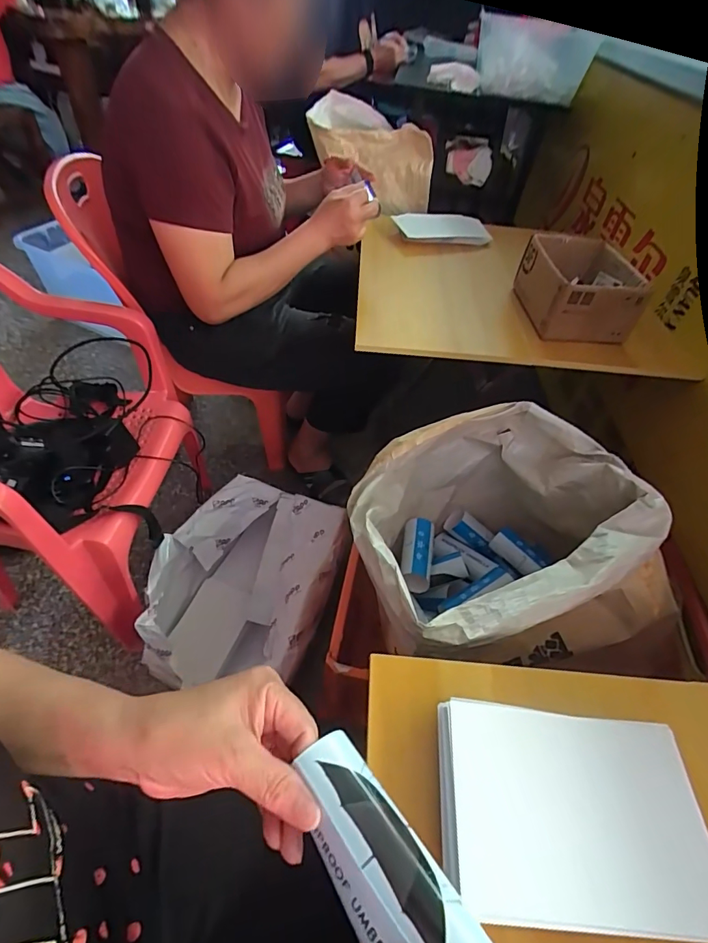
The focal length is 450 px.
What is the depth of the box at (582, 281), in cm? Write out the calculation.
Edge pixels: (513, 287), (650, 287)
True span ≈ 25.5 cm
Span in the image = 650 − 513 = 137 px
Distance = focal length × true span / span in the image = 450 × 25.5 / 137 = 83.8 cm
